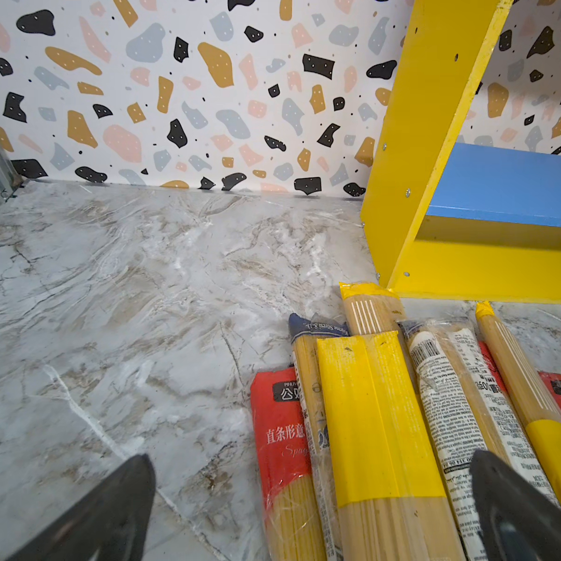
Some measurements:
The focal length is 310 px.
Query: Which direction, left or right from the camera's perspective, does the yellow-banded pack at column 376, row 412 travel if someone pushes it directly away from the red pack at column 280, row 437?
Result: right
Query: Suppose someone mistakenly exchanged the positions of the yellow-banded pack at column 376, row 412 and the red pack at column 280, row 437. Would the red pack at column 280, row 437 end up on the left or right of the yellow-banded pack at column 376, row 412 from this camera's view?
Result: right
